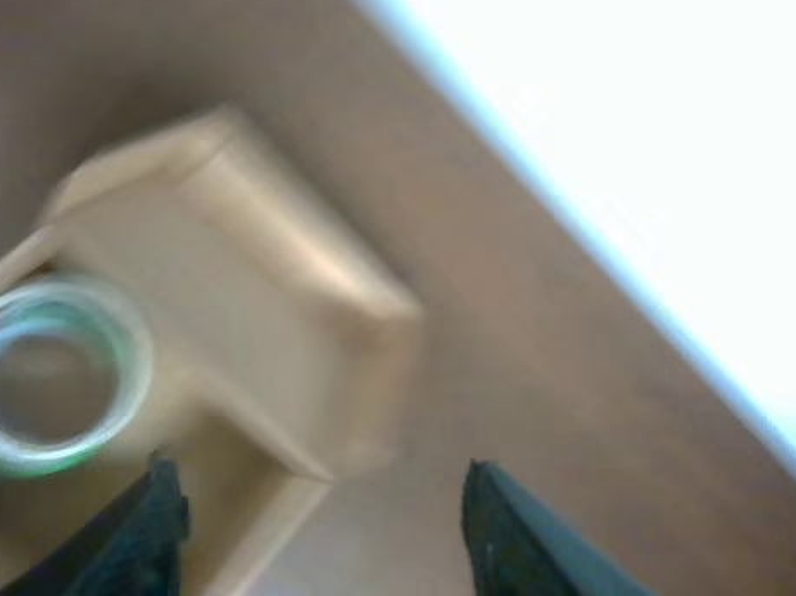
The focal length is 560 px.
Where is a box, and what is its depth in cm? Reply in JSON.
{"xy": [185, 216], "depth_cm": 37.0}
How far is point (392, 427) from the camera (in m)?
0.415
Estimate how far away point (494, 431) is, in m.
0.443
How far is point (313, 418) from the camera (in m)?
0.325
